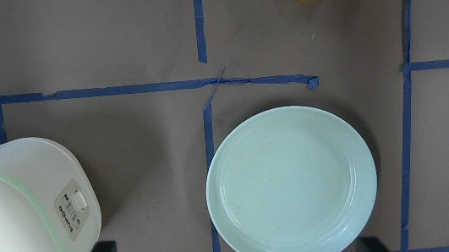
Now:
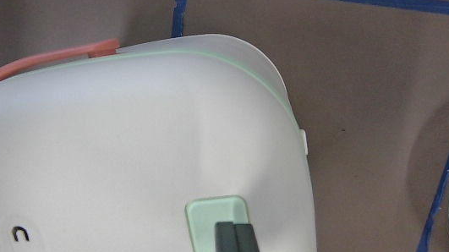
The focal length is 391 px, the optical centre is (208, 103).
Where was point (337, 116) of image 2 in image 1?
[128, 170]
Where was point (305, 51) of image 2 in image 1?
[93, 132]
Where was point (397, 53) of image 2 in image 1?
[151, 120]
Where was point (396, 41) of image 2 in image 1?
[148, 113]
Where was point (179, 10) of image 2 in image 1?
[0, 124]
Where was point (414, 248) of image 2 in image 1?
[211, 246]
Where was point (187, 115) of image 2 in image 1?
out of view
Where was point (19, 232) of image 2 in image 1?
out of view
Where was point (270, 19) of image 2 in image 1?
[63, 117]
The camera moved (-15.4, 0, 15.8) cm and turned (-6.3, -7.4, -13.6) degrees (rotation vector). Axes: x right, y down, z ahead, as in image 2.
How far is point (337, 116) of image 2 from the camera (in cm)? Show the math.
Same point in image 1: (128, 170)
Lens distortion: small
Without the rotation = (128, 170) rotated by (6.3, 7.4, 13.6) degrees = (172, 112)
Shift in x = 172 - 337 = -165 px
Pixels from centre = 172 - 208 = -36 px
Depth = (focal length * move right - pixels from centre * move ahead) / shift = (391 * (-15.4) - (-36) * 15.8) / (-165) = (-6021.4 - (-568.8)) / (-165) = -5452.6 / (-165) = 33.0 cm
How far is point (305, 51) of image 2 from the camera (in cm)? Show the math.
Same point in image 1: (93, 132)
Lens distortion: small
Without the rotation = (93, 132) rotated by (6.3, 7.4, 13.6) degrees = (147, 68)
Shift in x = 147 - 305 = -158 px
Pixels from centre = 147 - 208 = -61 px
Depth = (focal length * move right - pixels from centre * move ahead) / shift = (391 * (-15.4) - (-61) * 15.8) / (-158) = (-6021.4 - (-963.8)) / (-158) = -5057.6 / (-158) = 32.0 cm
